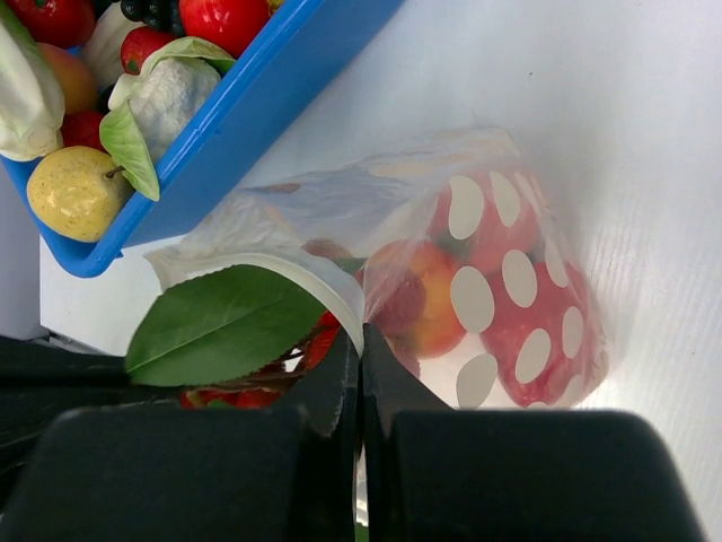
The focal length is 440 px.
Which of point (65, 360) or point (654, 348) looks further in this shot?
point (654, 348)

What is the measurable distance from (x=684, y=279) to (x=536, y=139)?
138 mm

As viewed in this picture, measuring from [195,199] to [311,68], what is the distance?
5.96 inches

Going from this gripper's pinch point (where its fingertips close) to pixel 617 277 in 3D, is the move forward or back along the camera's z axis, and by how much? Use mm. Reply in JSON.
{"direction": "forward", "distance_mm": 161}

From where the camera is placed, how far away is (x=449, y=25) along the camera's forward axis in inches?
13.35

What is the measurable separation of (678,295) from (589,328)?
0.212 feet

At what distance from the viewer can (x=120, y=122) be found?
315mm

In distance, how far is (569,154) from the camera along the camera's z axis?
1.031 feet

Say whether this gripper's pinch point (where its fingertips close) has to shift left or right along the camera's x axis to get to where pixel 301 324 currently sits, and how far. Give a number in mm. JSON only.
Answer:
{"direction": "left", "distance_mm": 20}

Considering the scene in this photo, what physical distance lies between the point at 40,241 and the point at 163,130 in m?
0.418

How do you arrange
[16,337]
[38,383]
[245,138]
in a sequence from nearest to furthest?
[38,383] < [245,138] < [16,337]

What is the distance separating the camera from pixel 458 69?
1.117 ft

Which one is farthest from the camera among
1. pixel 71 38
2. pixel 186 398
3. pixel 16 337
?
pixel 16 337

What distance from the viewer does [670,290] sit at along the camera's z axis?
29.8 centimetres

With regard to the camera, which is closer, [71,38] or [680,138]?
[680,138]

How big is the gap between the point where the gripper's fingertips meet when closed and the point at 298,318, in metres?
0.022

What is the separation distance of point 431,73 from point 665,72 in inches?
6.27

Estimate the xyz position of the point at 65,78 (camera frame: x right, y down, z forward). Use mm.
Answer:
(-264, -174, 385)

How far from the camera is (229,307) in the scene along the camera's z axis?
15.8cm

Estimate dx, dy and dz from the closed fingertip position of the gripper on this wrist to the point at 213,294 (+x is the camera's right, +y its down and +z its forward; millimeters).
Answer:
(-53, -13, 11)

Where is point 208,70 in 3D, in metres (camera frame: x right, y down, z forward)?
(-0.123, -0.161, 0.344)

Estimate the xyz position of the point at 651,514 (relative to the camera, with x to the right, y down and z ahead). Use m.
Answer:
(0.019, 0.016, 0.029)

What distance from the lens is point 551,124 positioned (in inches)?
12.49

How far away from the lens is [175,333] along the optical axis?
0.160 metres

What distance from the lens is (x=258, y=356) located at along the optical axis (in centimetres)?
15.3

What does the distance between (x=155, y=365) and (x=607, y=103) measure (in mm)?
319

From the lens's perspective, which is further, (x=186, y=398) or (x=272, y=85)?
(x=272, y=85)
